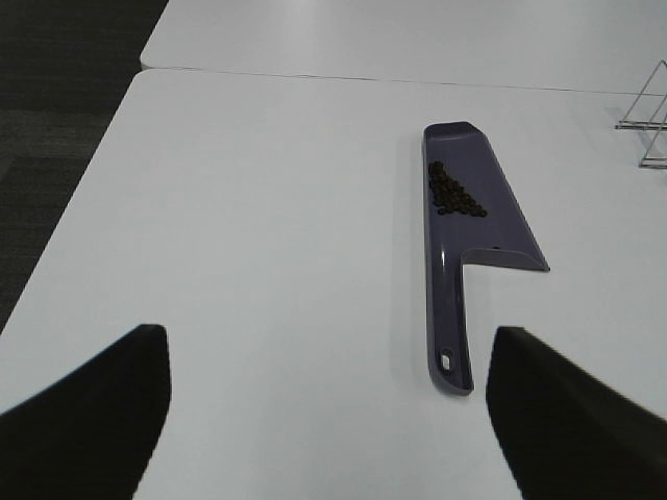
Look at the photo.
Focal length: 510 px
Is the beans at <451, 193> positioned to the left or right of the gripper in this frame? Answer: right
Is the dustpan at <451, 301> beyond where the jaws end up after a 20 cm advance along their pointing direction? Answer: yes
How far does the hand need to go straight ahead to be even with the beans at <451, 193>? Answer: 39.0 cm
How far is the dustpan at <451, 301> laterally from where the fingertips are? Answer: 10.4 cm right
